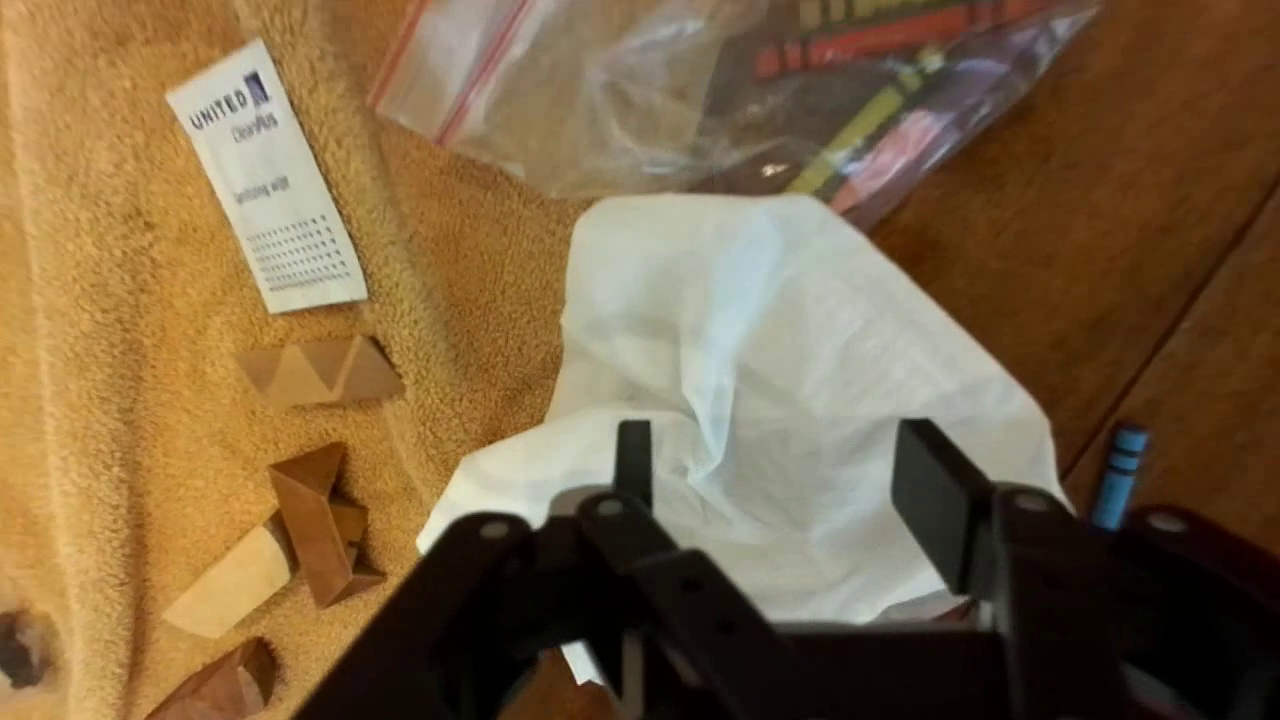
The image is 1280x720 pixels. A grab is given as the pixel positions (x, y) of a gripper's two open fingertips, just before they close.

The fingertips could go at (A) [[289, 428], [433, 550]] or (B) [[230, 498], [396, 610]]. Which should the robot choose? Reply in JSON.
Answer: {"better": "B", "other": "slips"}

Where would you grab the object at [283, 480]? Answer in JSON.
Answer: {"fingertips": [[233, 507], [375, 614]]}

